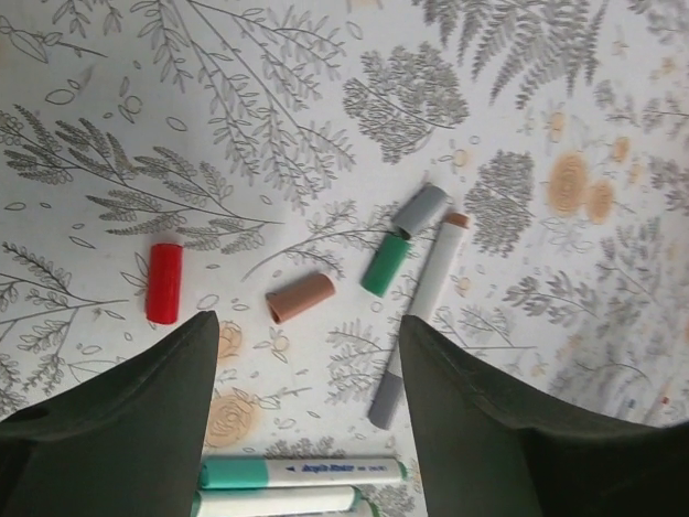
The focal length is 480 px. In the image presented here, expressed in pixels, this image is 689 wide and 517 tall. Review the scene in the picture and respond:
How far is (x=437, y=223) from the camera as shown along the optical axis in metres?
0.258

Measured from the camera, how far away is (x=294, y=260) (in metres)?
0.217

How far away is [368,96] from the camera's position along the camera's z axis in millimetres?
219

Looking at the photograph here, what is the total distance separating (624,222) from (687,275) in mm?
125

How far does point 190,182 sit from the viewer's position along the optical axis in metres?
0.185

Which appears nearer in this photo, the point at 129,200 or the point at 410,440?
the point at 129,200

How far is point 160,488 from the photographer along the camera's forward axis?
9.1 centimetres

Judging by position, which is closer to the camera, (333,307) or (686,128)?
(333,307)

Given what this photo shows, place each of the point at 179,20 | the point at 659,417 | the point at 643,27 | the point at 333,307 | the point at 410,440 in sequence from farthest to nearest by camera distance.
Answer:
the point at 659,417 → the point at 643,27 → the point at 410,440 → the point at 333,307 → the point at 179,20

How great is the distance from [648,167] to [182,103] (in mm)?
335

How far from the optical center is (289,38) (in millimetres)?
194

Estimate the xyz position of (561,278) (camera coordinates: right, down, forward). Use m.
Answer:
(0.147, 0.014, 0.329)

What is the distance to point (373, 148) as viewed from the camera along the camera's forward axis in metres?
0.227

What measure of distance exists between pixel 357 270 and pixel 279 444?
0.096 metres

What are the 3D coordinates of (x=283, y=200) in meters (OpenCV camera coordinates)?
(-0.027, -0.026, 0.208)

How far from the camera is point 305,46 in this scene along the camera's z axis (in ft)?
0.651

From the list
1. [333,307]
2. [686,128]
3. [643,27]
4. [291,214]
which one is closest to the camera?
[291,214]

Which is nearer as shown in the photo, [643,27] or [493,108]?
[493,108]

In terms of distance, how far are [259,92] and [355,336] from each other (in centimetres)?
12.7

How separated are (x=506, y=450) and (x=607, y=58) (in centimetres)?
31.4

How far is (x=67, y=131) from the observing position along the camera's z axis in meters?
0.159

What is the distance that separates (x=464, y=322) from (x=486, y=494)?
8.45 inches

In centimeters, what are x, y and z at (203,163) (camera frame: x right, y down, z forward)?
(-5.6, -3.8, 18.6)
